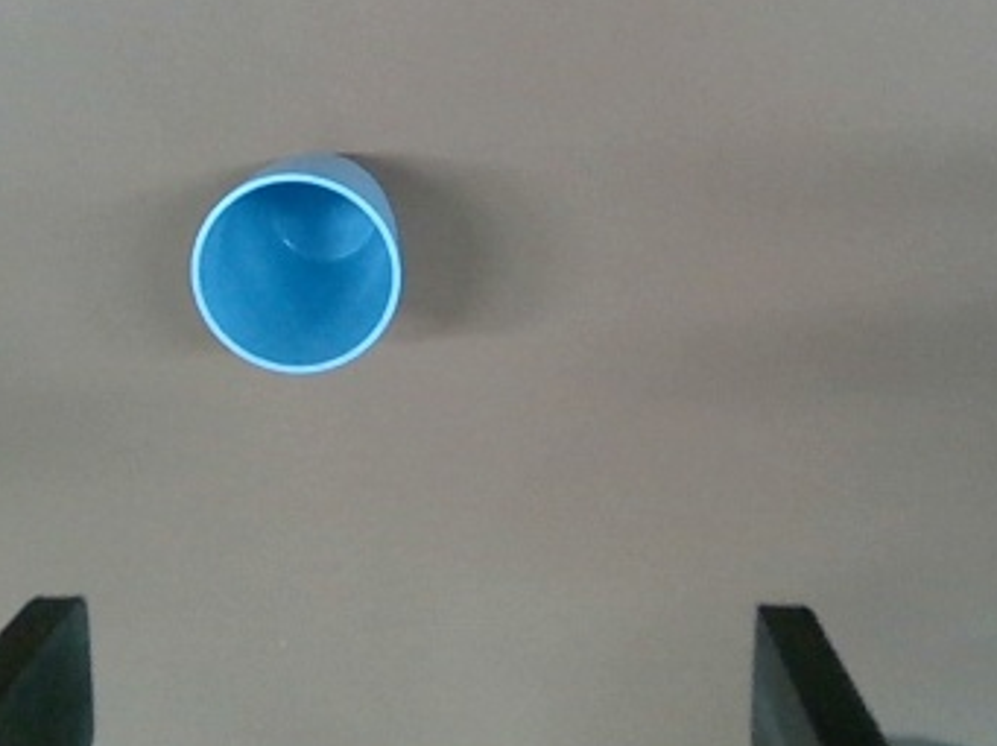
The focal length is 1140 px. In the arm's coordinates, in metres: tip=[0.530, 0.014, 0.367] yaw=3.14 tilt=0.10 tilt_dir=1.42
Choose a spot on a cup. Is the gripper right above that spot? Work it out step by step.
Cup: at (296, 267)
Going straight down, the gripper lands at: (488, 175)
Error right in the picture ≈ -0.090 m
Error up in the picture ≈ -0.040 m
Picture right, in the arm's axes = (cos(yaw), sin(yaw)) = (cos(3.14), sin(3.14)) = (-1.000, 0.002)
Picture up, in the arm's axes = (-sin(yaw), cos(yaw)) = (-0.002, -1.000)
Move = error right × picture right + error up × picture up = -0.090 × (-1.000, 0.002) + (-0.040) × (-0.002, -1.000) = (0.090, 0.040) m
New position = tip + move = (0.530, 0.014) + (0.090, 0.040) = (0.620, 0.054) m
Distance to move = √(0.090² + 0.040²) = 0.098 m
Lined up (within 0.02 m)? 0.098 ≥ 0.02, so no
